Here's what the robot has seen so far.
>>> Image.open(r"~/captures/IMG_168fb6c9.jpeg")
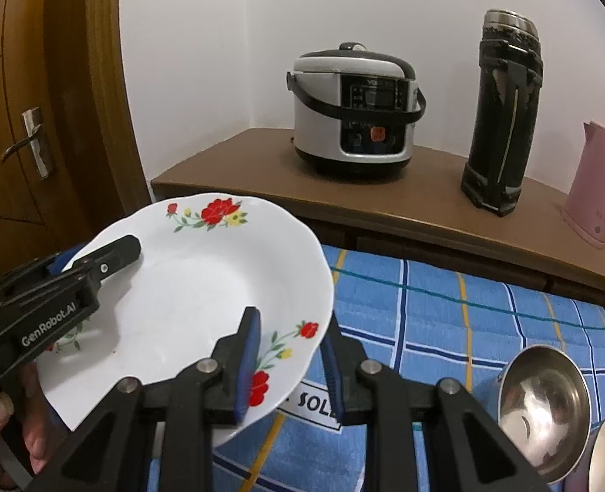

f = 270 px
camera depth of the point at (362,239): 14 in
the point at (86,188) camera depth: 16 in
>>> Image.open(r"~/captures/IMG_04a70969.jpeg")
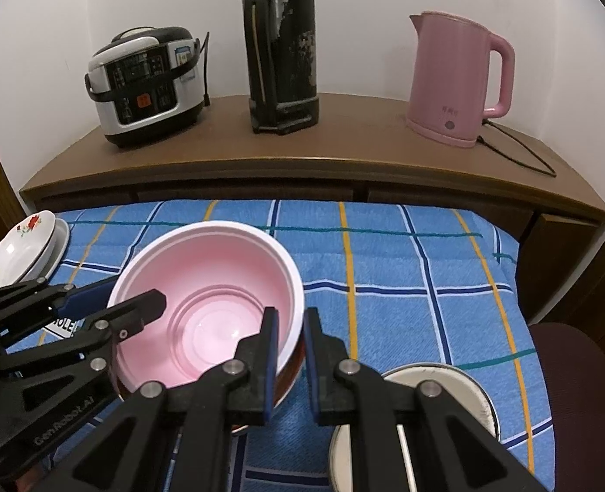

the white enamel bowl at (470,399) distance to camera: 5 in
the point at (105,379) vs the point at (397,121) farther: The point at (397,121)
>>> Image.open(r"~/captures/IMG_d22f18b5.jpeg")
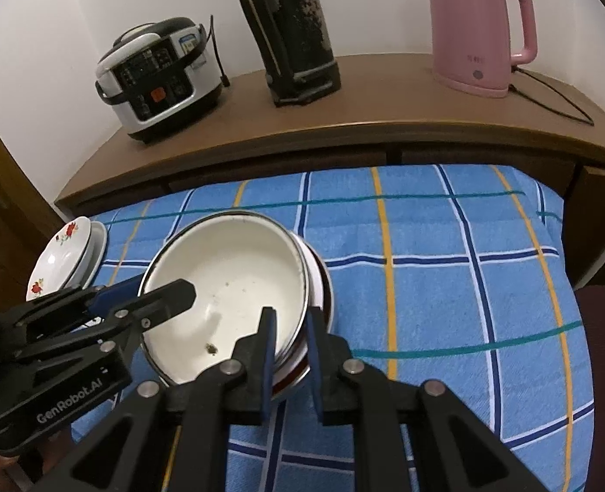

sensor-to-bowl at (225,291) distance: 7 in
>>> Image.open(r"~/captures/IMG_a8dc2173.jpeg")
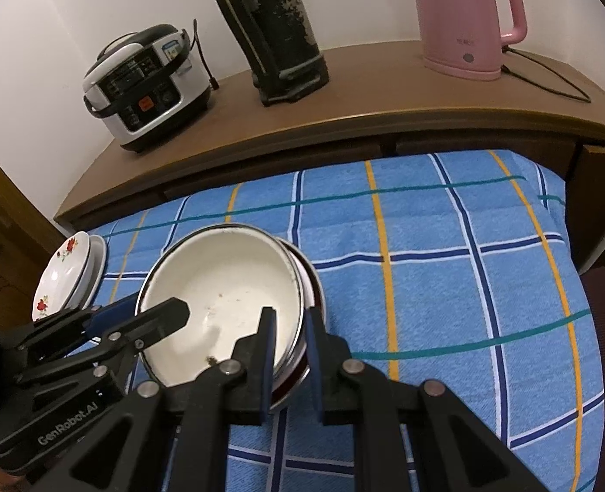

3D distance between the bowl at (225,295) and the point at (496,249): 9 in
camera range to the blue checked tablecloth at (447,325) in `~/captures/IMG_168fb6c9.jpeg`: 10 in
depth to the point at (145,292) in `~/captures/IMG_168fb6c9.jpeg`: 6 in
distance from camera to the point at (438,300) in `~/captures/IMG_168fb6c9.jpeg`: 11 in
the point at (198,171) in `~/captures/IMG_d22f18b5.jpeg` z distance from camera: 14 in
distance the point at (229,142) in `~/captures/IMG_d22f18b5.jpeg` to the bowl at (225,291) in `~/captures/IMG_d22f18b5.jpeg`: 9 in
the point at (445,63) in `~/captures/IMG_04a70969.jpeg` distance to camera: 12 in
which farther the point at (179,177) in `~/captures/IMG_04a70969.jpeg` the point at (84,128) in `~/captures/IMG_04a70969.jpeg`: The point at (84,128) in `~/captures/IMG_04a70969.jpeg`
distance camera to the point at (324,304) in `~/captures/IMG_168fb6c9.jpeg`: 4 in
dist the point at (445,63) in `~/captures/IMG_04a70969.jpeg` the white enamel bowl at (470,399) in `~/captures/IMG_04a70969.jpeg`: 17 in
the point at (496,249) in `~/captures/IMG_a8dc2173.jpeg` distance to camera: 7 in
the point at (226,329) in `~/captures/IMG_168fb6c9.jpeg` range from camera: 5 in
